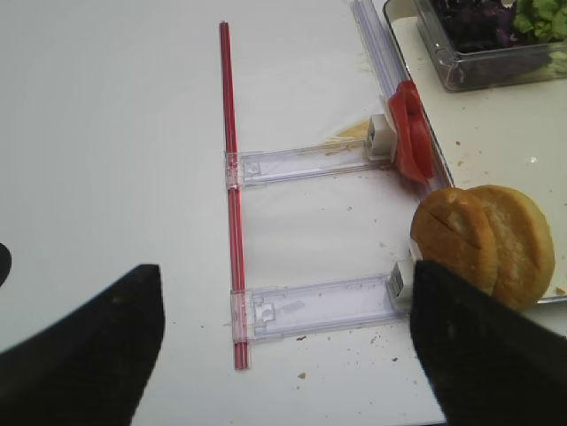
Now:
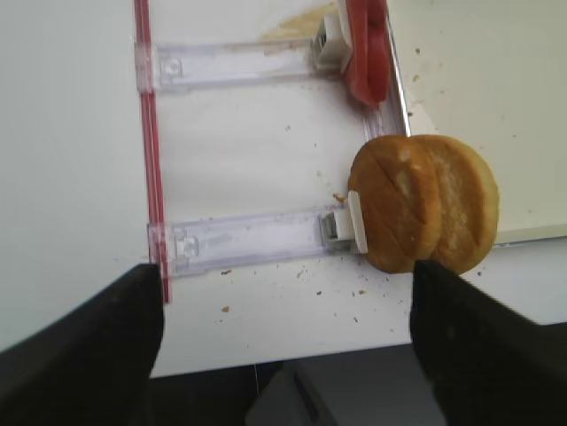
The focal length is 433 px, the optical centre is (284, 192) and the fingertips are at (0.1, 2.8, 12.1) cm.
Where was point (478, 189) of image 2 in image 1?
[525, 217]
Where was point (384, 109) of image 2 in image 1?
[433, 183]
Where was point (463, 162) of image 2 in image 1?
[507, 198]
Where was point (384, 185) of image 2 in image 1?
[439, 231]
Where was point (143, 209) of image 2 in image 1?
[227, 280]
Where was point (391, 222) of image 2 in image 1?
[451, 262]
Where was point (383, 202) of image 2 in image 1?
[441, 247]
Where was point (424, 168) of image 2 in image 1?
[471, 203]
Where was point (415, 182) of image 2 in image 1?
[464, 215]
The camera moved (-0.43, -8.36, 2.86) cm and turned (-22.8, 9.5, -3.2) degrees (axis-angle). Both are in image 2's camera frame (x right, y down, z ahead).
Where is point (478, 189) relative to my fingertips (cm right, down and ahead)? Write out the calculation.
In image 1: (525, 217)
Lens distortion: small
Without the rotation = (525, 217) rotated by (22.8, -9.5, 3.2) degrees = (450, 55)
Parallax in y = 55 - 189 = -134 px
Pixels from centre = 55 - 192 = -137 px
Depth = (focal length * move down - pixels from centre * move ahead) / parallax = (433 * (-8.36) - (-137) * 2.86) / (-134) = (-3619.88 - (-391.82)) / (-134) = -3228.06 / (-134) = 24.1 cm
Right of the camera = (x - centre x) * depth / focal length = (478 - 284) * 24.1 / 433 = 10.8 cm
Down from the camera = (y - centre y) * depth / focal length = (189 - 192) * 24.1 / 433 = -0.2 cm
Offset = (right, down, depth) - fingertips = (10.8, -0.2, 24.1) - (0.1, 2.8, 12.1) = (10.7, -3.0, 12.0) cm
Would closing now pinch that exact spot? no
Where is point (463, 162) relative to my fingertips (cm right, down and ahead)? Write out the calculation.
In image 1: (507, 198)
Lens distortion: small
Without the rotation = (507, 198) rotated by (22.8, -9.5, 3.2) degrees = (438, 34)
Parallax in y = 34 - 162 = -128 px
Pixels from centre = 34 - 192 = -158 px
Depth = (focal length * move down - pixels from centre * move ahead) / parallax = (433 * (-8.36) - (-158) * 2.86) / (-128) = (-3619.88 - (-451.88)) / (-128) = -3168 / (-128) = 24.8 cm
Right of the camera = (x - centre x) * depth / focal length = (463 - 284) * 24.8 / 433 = 10.3 cm
Down from the camera = (y - centre y) * depth / focal length = (162 - 192) * 24.8 / 433 = -1.7 cm
Offset = (right, down, depth) - fingertips = (10.3, -1.7, 24.8) - (0.1, 2.8, 12.1) = (10.2, -4.5, 12.7) cm
Would closing now pinch that exact spot? no
